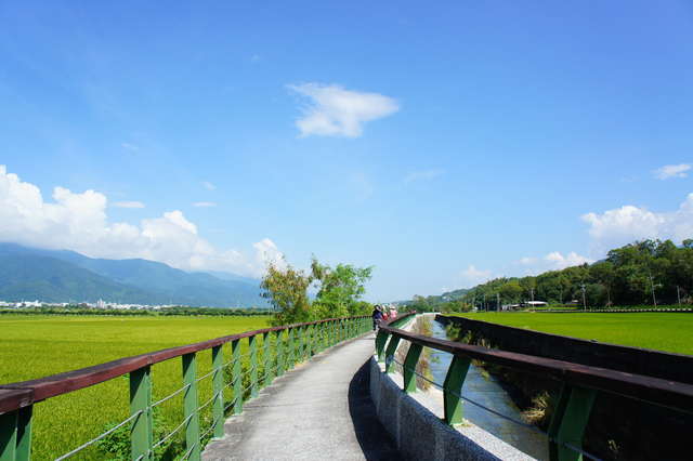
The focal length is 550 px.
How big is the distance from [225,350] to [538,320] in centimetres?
3717

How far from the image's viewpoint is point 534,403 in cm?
1477

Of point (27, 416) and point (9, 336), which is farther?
point (9, 336)

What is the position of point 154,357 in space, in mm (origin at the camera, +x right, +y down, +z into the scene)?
(-1385, 917, 3965)

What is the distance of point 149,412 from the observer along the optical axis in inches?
152

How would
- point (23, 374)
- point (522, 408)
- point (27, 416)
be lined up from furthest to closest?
point (23, 374)
point (522, 408)
point (27, 416)

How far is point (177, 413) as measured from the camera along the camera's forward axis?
1114 cm

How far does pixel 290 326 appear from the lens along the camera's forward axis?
12719mm

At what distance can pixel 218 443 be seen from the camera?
643 cm

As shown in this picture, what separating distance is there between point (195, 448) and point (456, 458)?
8.67ft

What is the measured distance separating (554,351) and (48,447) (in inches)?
597

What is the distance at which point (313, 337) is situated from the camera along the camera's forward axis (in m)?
17.1

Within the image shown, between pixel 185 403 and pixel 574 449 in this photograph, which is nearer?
pixel 574 449

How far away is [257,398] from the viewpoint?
9.41 m

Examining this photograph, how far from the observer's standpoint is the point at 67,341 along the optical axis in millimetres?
41750

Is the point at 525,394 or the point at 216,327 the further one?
the point at 216,327

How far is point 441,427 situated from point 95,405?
11136 mm

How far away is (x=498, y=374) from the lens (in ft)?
70.2

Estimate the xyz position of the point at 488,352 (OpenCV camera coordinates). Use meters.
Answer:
(0.94, 0.80, 3.62)

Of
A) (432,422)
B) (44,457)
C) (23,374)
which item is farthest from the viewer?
(23,374)

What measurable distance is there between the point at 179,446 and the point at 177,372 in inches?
539

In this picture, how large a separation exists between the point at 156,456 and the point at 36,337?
4705cm

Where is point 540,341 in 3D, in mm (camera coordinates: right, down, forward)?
(7371, 4209, 20859)
